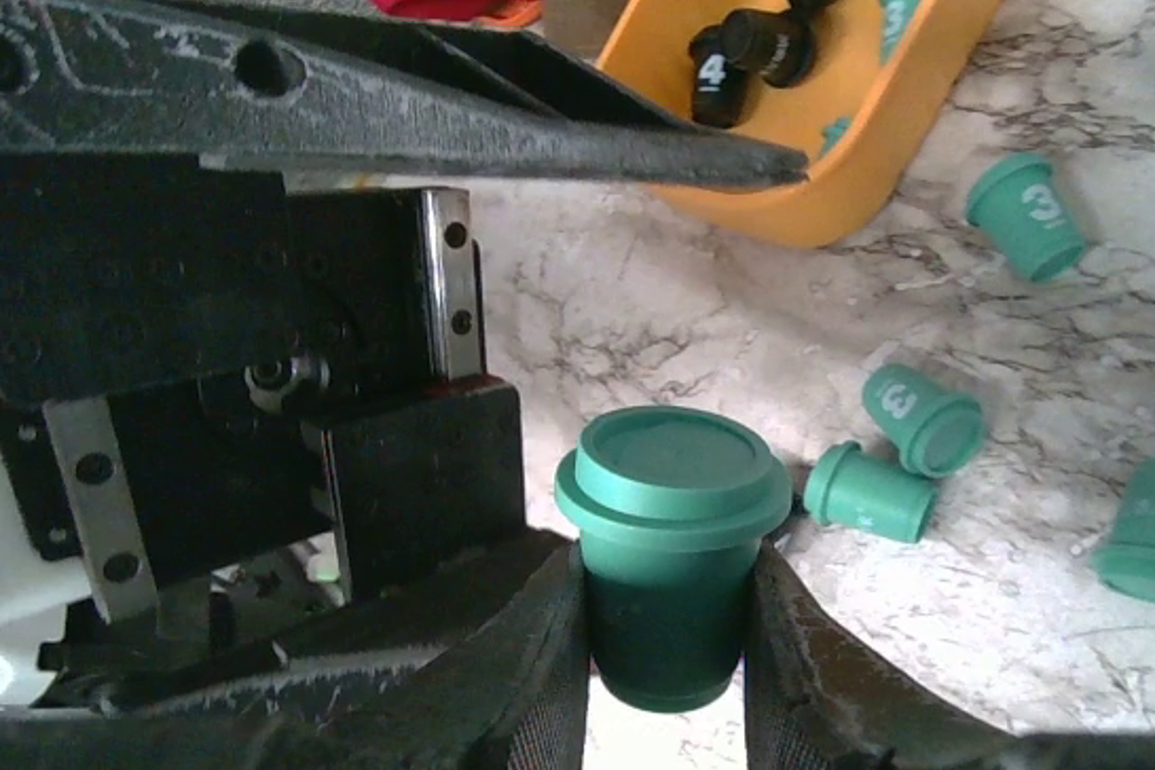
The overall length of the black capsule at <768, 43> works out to 4.8 cm.
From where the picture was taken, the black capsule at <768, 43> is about 39.0 cm away.
